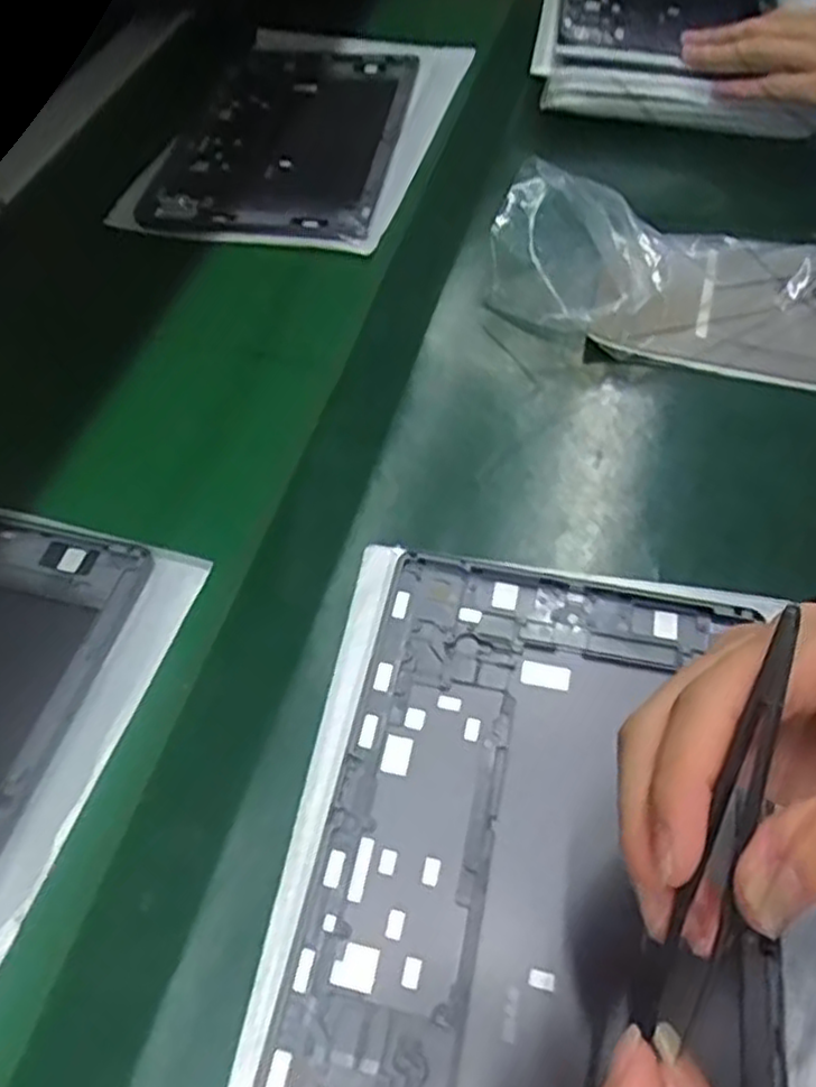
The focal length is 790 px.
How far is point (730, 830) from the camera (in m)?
0.206
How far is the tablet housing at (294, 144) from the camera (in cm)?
58.6
